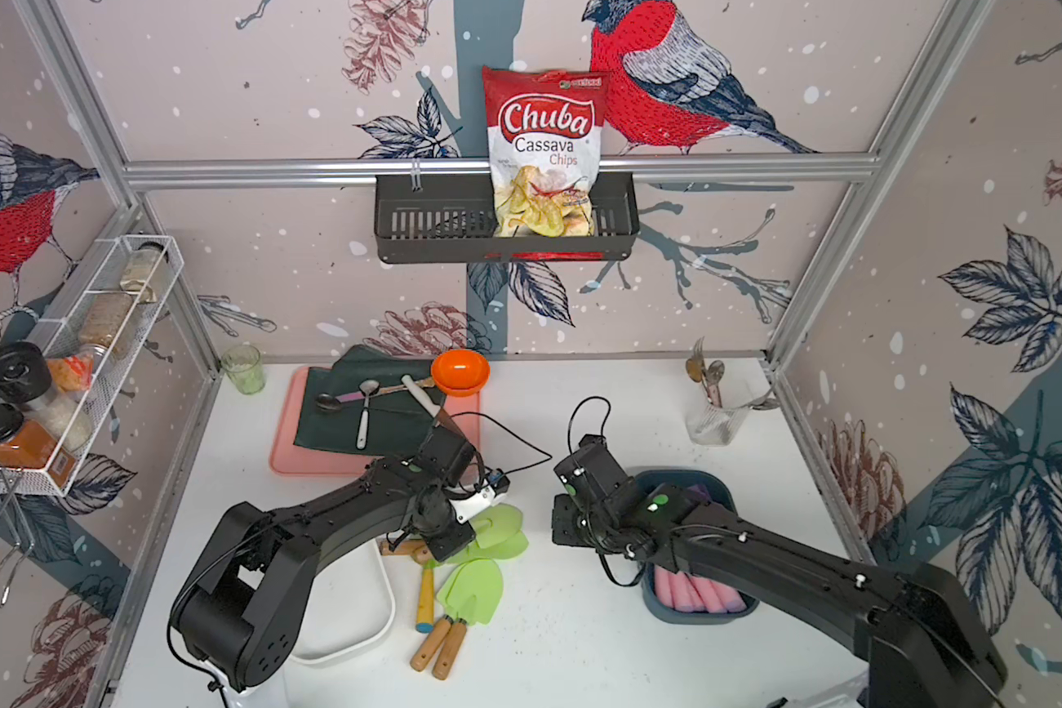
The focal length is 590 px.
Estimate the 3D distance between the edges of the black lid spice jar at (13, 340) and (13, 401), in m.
0.070
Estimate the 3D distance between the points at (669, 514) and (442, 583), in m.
0.418
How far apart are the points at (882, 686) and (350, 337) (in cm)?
103.3
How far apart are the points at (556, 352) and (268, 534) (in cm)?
85.9
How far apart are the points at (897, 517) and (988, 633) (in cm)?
20.2
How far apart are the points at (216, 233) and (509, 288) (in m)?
0.552
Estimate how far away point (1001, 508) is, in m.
0.761
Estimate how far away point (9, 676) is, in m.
0.737
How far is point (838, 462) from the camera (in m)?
1.089
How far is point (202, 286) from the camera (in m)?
1.145
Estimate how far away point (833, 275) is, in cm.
108.5
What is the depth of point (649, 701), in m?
0.826
